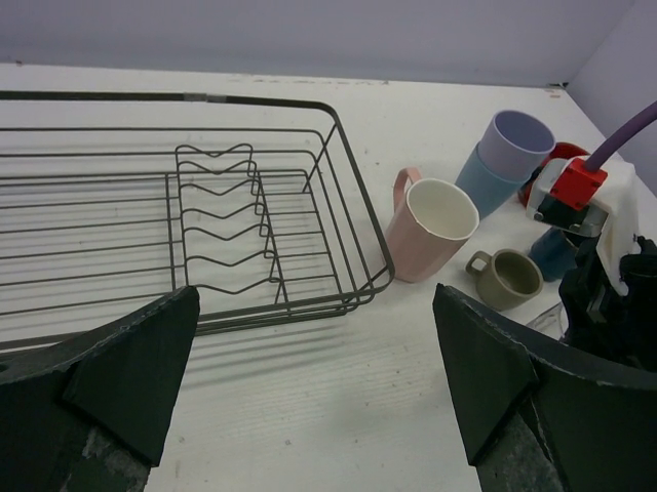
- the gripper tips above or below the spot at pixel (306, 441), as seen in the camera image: above
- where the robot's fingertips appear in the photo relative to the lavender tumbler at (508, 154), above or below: below
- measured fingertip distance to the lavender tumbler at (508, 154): 39.4 centimetres
